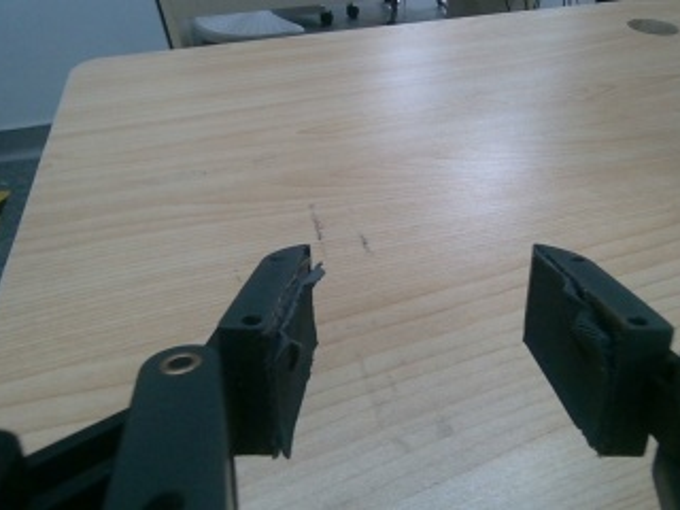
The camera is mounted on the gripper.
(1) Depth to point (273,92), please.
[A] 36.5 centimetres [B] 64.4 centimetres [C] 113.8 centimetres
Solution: [A] 36.5 centimetres
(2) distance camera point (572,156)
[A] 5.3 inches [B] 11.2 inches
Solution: [B] 11.2 inches
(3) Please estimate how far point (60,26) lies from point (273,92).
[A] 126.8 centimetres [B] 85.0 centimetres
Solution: [A] 126.8 centimetres
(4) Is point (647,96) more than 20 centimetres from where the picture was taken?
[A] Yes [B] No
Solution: [A] Yes
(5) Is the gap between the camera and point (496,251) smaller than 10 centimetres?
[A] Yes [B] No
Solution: [B] No
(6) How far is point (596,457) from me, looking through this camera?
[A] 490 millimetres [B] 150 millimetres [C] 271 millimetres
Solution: [B] 150 millimetres
